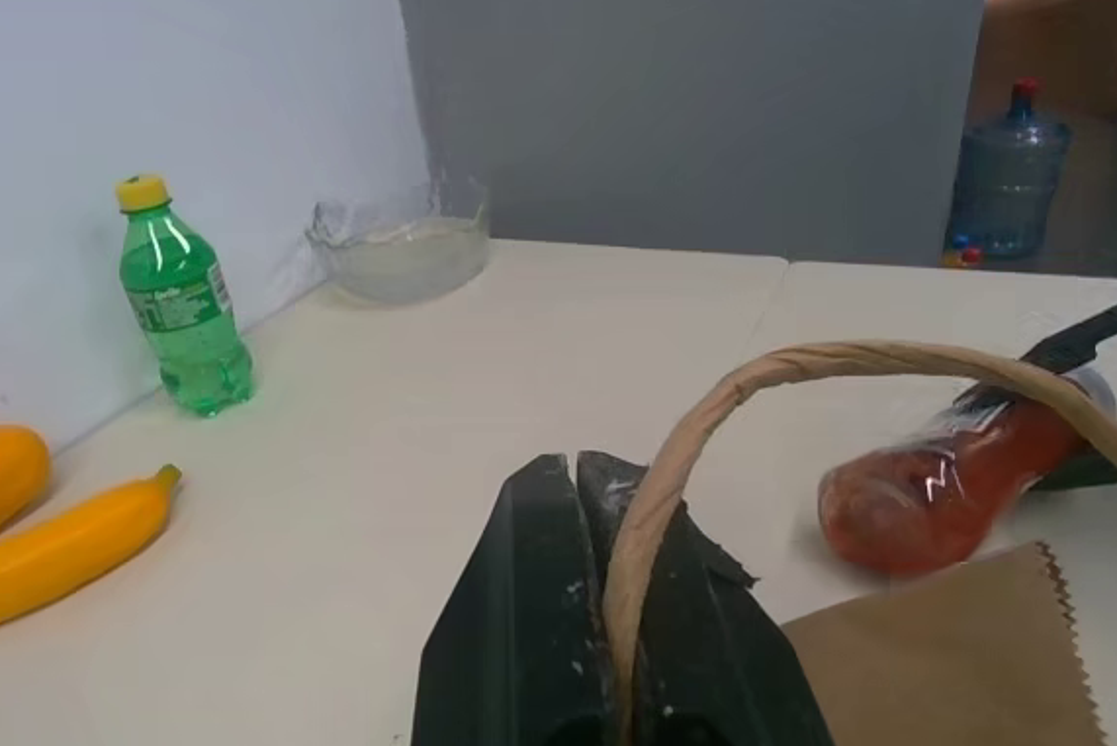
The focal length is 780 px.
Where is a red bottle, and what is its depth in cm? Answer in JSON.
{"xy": [916, 504], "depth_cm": 30.1}
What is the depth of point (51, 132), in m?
0.498
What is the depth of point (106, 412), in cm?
55.8
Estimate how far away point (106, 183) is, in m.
0.534
